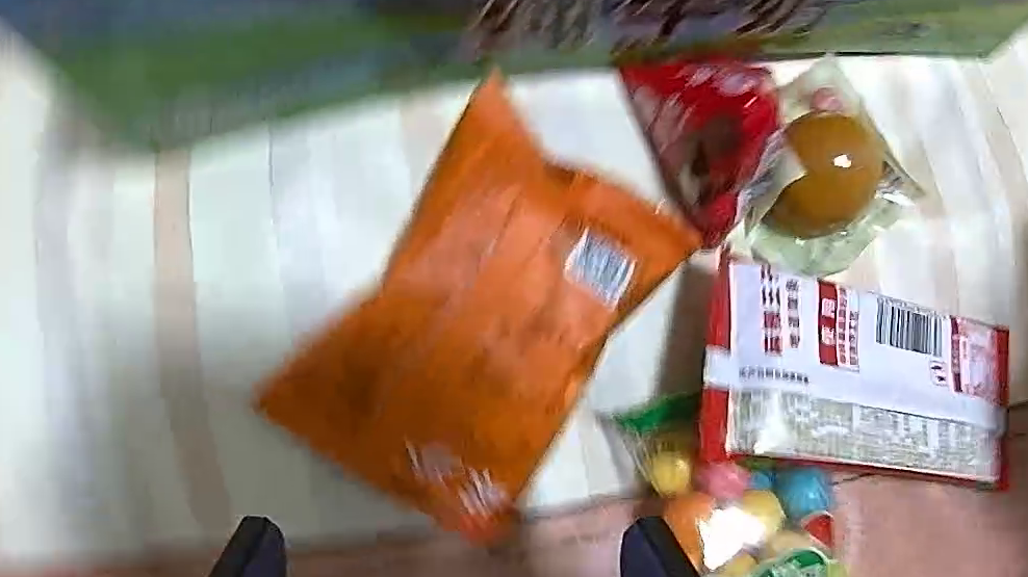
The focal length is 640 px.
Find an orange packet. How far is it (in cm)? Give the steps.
Pixel: (445, 384)
Edges: (366, 481), (588, 172)
Size in the image = √((588 - 366)² + (481 - 172)²) = 380 px
Physical size ≈ 11.5 cm
Distance from the camera = focal length · physical size / size in the image = 640 · 11.5 / 380 = 19.4 cm
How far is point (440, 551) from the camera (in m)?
0.196
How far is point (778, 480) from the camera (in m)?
0.174
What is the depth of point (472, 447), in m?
0.187
